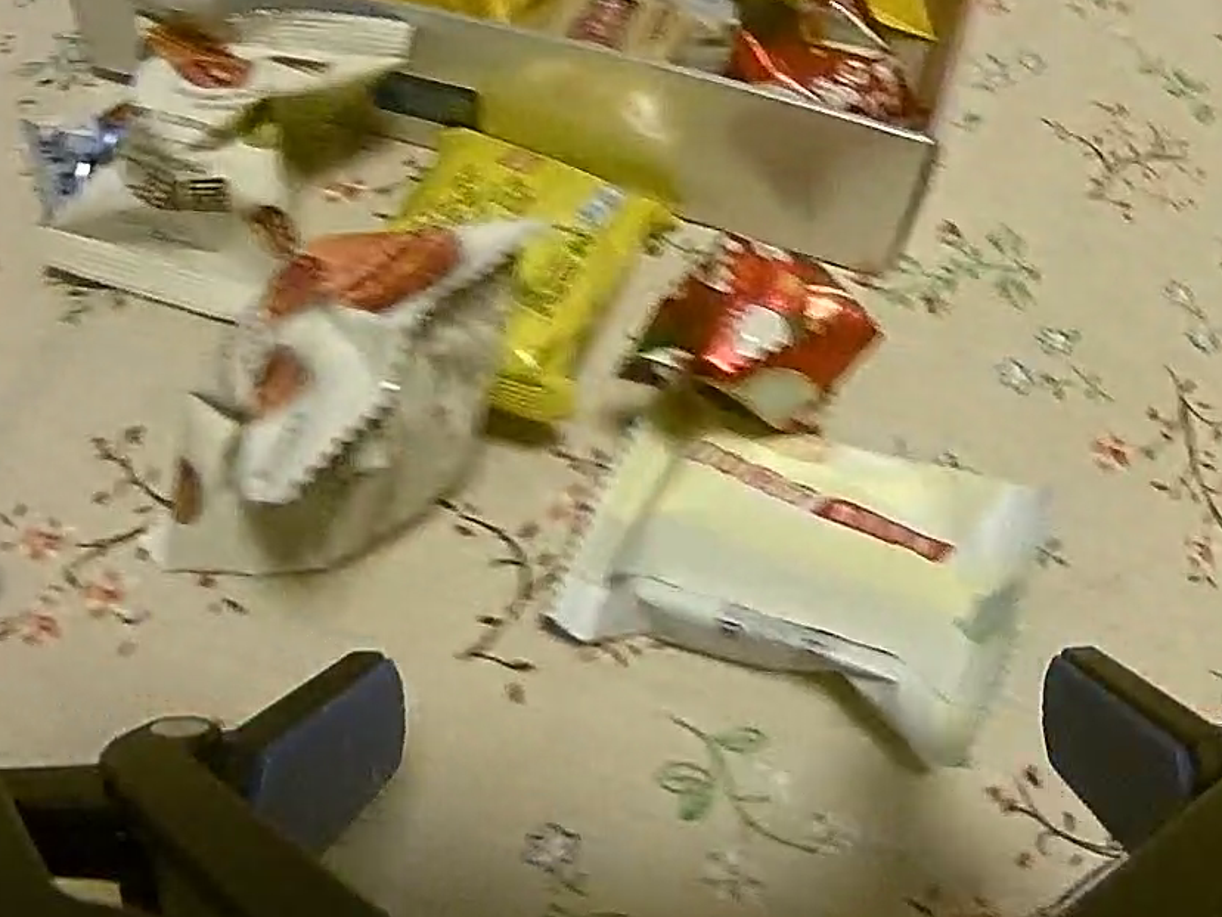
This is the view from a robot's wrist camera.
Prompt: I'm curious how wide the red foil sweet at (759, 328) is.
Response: 3.9 cm

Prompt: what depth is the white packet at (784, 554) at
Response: 20.9 cm

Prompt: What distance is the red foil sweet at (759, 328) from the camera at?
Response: 20.7 cm

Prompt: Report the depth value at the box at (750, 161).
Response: 25.6 cm

